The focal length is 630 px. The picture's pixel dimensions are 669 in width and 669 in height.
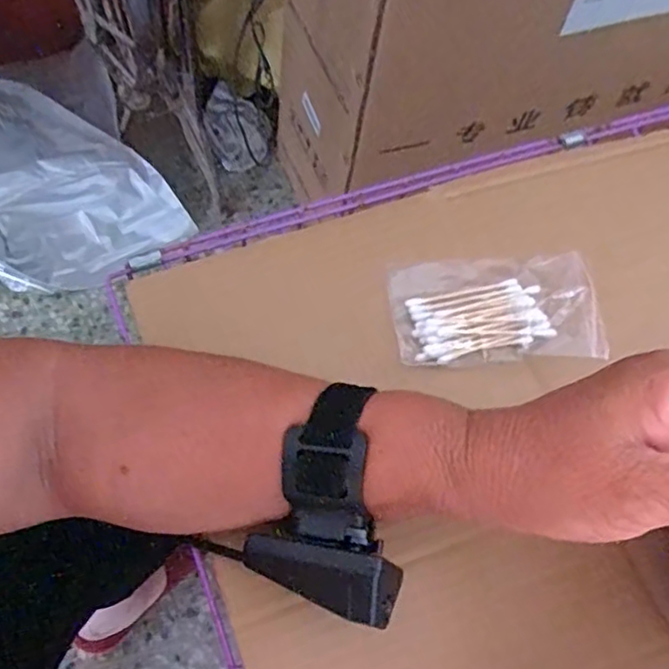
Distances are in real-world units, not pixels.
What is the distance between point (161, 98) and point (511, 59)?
526mm

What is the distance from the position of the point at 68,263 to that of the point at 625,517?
0.947 meters

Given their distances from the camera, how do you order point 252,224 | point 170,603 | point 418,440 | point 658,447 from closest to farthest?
point 658,447 → point 418,440 → point 252,224 → point 170,603

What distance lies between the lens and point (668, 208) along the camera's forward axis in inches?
17.74

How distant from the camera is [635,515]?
22.2 cm

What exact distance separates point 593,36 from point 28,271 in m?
0.863

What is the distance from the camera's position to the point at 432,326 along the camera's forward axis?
0.374 m

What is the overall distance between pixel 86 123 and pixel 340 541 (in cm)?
97.0

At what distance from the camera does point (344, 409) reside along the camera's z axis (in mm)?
278

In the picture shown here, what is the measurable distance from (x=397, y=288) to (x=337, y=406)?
12.7cm

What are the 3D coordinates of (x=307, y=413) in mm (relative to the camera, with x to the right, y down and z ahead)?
(-13, 36, 279)

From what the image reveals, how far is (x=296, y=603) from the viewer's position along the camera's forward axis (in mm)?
311

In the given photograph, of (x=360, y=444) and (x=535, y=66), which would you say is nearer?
(x=360, y=444)

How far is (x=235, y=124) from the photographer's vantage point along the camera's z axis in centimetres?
109.3

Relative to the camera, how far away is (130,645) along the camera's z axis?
2.513 feet

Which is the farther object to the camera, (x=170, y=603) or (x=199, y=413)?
(x=170, y=603)

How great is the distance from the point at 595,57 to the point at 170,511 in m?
0.873

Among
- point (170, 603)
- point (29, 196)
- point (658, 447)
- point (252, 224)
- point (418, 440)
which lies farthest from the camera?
point (29, 196)

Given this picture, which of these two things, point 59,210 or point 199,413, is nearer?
point 199,413

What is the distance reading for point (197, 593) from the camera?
806mm

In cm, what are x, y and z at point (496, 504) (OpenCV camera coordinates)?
(6.2, 6.7, 24.7)

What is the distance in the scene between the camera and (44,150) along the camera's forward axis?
3.154ft

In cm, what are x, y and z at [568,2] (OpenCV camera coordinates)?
(26.7, -38.2, 81.2)
